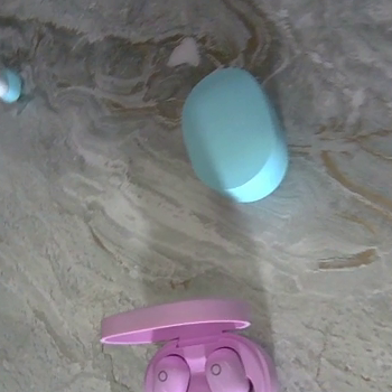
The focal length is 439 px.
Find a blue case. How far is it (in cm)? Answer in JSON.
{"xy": [234, 133], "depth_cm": 18.2}
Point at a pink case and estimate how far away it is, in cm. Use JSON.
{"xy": [206, 377], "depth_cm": 16.9}
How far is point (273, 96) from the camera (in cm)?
20.8
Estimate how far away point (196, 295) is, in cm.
20.5
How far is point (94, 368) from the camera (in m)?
0.224
